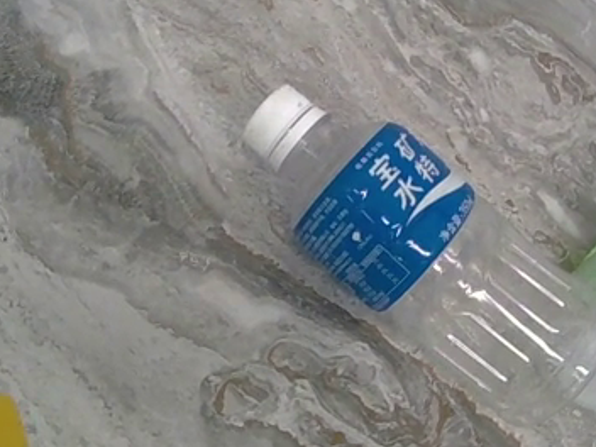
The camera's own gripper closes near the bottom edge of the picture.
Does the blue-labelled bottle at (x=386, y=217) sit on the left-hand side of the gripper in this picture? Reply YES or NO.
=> NO
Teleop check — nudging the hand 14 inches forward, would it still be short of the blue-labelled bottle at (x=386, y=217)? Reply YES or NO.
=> NO
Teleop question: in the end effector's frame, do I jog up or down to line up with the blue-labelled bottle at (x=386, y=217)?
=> down
